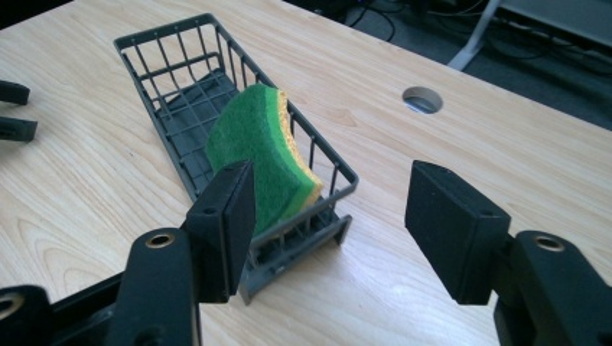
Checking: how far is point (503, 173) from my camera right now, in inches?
12.7 inches

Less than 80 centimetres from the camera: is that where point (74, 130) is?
yes

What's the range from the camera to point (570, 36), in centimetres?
155.4 centimetres

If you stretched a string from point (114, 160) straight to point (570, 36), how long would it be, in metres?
2.066 metres

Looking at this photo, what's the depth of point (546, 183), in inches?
12.5 inches

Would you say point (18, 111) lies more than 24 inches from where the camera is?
no

